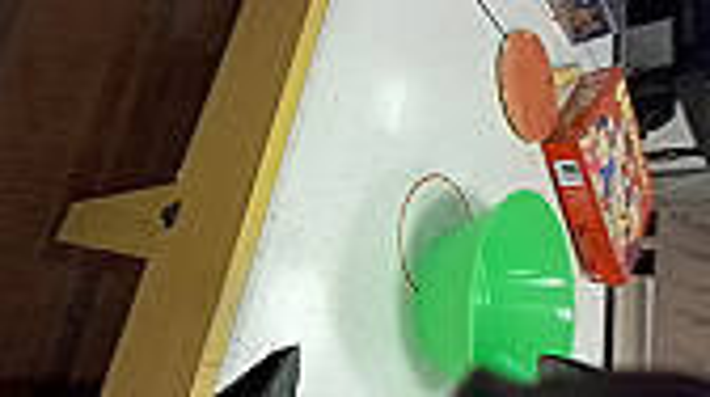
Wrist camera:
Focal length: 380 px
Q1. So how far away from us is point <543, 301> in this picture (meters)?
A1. Somewhere near 0.381 m.

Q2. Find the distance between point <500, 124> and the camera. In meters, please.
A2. I'd say 0.457 m.

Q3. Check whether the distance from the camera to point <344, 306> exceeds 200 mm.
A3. Yes.

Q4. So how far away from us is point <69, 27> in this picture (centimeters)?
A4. Point <69, 27> sits about 81.6 cm away.

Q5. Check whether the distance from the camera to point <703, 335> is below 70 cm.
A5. No.

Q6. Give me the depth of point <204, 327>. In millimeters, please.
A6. Point <204, 327> sits about 202 mm away.

